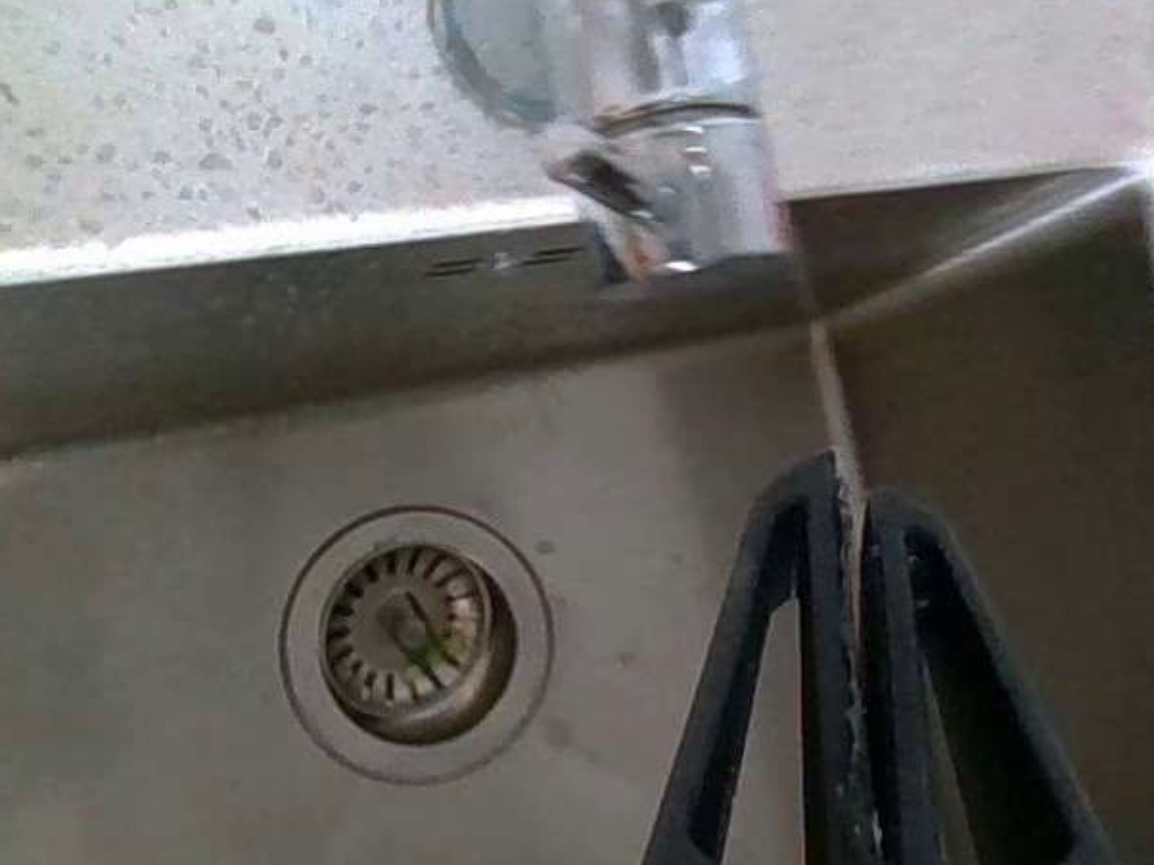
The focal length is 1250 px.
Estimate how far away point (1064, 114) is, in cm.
43.1
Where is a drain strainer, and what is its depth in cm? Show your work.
Pixel: (415, 618)
Opposite edges: (416, 509), (416, 781)
Apparent size = 781 − 509 = 272 px
Actual size ≈ 11.7 cm
Distance = focal length × actual size / apparent size = 1250 × 11.7 / 272 = 53.8 cm
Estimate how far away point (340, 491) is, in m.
0.525
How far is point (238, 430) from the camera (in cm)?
50.2
